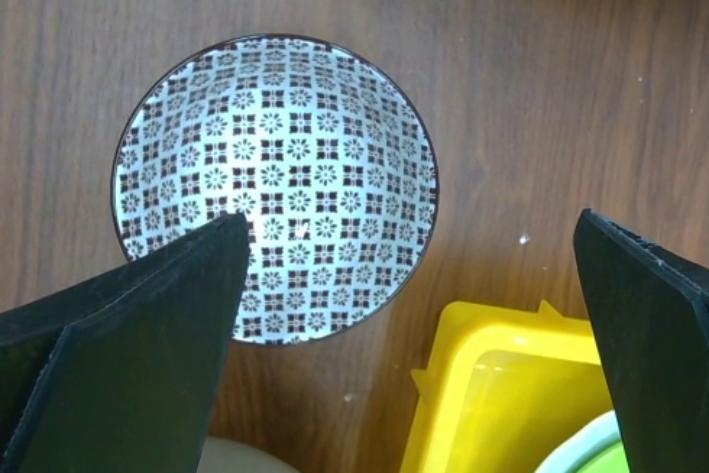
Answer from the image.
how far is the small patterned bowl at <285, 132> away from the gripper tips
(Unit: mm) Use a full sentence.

From the fingertips, the distance to the small patterned bowl comes to 121 millimetres.

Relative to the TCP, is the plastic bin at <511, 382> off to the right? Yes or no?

yes

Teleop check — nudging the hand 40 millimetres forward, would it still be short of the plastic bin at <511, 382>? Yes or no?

no

